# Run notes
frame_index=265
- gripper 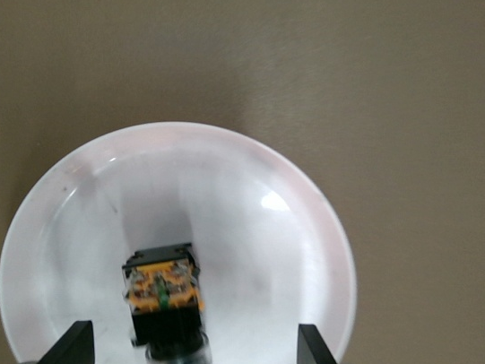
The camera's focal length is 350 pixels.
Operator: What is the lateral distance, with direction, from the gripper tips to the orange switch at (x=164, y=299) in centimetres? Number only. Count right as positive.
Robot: -1.7
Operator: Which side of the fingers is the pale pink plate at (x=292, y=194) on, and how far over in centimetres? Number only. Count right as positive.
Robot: 4.7
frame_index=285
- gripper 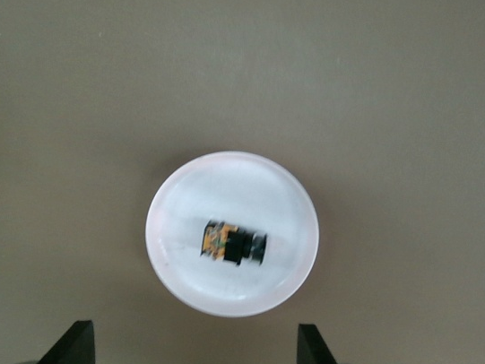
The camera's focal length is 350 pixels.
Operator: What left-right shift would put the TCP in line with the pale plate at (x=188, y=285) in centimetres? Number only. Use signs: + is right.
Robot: -2.5
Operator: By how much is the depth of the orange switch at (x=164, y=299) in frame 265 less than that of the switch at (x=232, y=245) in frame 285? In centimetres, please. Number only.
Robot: 19.1
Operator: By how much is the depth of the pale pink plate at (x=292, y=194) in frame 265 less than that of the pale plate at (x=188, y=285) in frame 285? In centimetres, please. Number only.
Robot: 22.2
